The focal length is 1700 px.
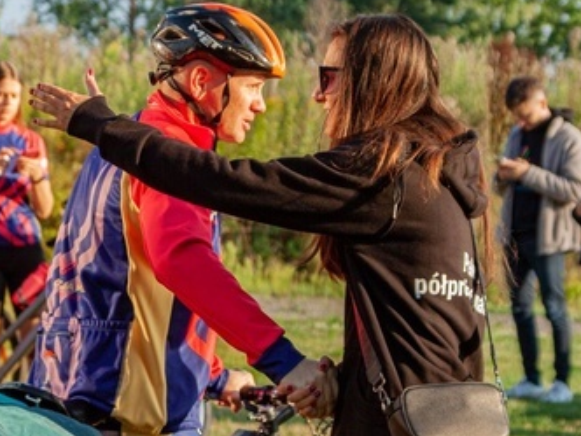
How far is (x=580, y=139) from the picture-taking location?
1197cm

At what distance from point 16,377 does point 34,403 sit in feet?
23.1

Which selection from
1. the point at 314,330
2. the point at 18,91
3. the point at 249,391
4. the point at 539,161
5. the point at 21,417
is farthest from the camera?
the point at 314,330

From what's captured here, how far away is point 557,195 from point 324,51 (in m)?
7.88

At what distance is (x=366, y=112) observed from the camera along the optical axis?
12.5 feet

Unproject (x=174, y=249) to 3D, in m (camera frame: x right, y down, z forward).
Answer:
(-0.25, 0.07, 3.69)

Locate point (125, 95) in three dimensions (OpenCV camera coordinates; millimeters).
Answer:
(-1886, -1397, 19311)

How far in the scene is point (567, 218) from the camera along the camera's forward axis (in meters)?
12.4

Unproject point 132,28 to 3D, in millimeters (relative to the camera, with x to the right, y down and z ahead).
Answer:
(-4866, -5808, 52026)

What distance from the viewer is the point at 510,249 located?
189 inches

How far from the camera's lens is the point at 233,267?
1849cm

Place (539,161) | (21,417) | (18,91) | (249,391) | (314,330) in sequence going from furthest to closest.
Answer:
(314,330), (539,161), (18,91), (249,391), (21,417)

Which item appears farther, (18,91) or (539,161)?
(539,161)

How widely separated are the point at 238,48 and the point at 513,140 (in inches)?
339

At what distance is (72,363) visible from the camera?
152 inches

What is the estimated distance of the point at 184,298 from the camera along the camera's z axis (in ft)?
12.1

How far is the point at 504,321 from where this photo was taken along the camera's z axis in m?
18.0

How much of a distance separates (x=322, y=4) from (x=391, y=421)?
39.1 metres

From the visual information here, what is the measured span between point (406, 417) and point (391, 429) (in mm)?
53

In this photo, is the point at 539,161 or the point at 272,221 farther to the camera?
the point at 539,161

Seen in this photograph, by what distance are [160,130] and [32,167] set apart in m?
5.74

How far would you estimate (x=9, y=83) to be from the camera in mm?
10010

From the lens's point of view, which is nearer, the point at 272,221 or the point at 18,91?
the point at 272,221
